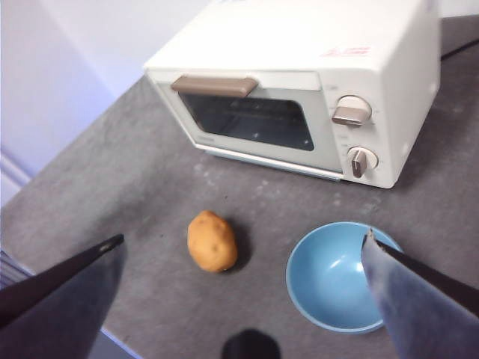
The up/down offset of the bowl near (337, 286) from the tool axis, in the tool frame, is 184 mm down.
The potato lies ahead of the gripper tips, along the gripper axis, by 261 mm.
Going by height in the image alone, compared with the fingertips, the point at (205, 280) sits lower.
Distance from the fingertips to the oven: 277 mm.
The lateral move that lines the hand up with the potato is 41 mm to the left.
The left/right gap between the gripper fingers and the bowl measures 106 mm to the right.
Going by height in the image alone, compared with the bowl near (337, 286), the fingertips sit higher.
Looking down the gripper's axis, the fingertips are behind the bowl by 202 mm.
